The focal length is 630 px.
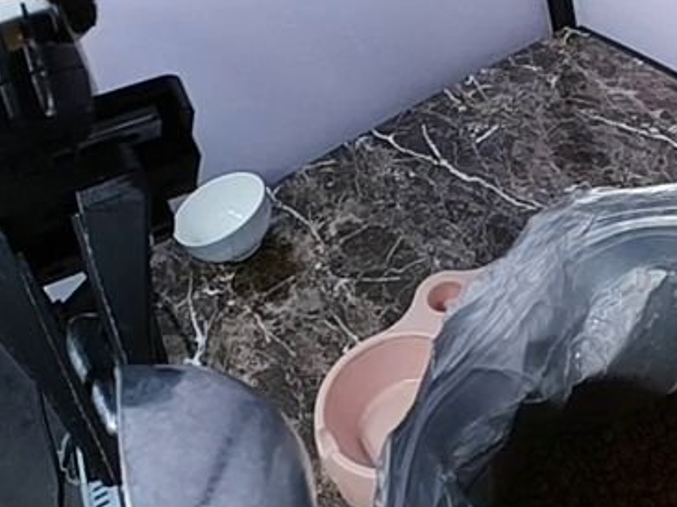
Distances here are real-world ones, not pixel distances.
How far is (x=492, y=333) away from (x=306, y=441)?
375 millimetres

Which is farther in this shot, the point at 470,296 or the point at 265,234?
the point at 265,234

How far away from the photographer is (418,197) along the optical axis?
71.3 cm

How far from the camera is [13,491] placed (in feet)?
1.973

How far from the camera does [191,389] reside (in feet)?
0.354

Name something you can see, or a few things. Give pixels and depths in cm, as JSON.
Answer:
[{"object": "pet food", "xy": [640, 467], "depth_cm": 29.8}]

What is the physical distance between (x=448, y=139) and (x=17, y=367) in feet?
2.051

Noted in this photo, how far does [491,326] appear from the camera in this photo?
0.652 feet

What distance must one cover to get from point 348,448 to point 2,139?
441mm

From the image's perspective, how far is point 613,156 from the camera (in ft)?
2.147

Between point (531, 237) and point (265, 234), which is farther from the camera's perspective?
point (265, 234)

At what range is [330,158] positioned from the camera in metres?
0.826

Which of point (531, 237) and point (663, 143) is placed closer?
point (531, 237)

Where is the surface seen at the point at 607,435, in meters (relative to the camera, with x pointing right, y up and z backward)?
(0.147, -0.097, -0.314)

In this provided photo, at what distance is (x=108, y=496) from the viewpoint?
55.7cm

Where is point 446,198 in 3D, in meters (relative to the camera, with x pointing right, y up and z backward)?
(0.120, 0.061, -0.696)

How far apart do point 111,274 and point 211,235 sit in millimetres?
584

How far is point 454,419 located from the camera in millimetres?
197
